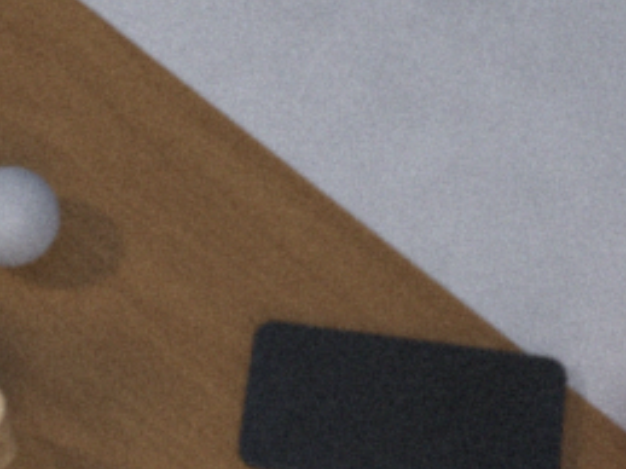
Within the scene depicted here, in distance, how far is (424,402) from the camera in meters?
0.953

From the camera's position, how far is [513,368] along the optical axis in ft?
3.151

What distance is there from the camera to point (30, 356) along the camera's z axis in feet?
3.155

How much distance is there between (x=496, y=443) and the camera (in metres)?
0.947

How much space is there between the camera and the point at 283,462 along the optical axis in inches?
36.98

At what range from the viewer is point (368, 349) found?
3.153ft

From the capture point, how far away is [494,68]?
40.44 inches

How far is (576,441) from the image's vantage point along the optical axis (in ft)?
3.141
